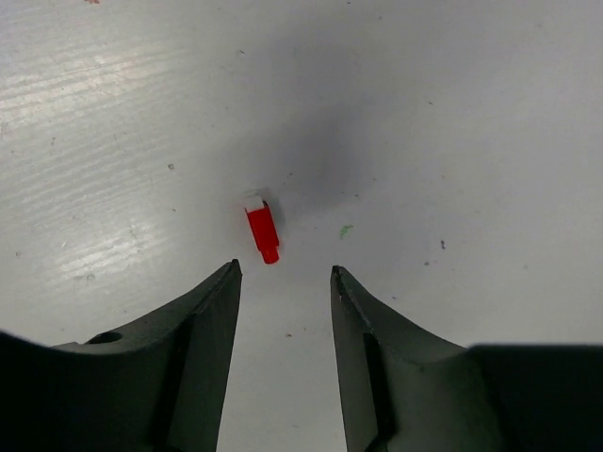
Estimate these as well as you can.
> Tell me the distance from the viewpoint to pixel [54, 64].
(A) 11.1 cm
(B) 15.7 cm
B
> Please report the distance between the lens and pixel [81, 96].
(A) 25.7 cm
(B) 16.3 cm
B
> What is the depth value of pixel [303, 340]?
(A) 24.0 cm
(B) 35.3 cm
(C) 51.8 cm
A
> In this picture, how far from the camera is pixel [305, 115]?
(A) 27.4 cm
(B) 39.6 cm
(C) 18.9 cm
C
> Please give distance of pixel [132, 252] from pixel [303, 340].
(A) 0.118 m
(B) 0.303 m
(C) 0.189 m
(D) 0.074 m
A
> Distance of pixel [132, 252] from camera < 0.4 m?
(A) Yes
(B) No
A
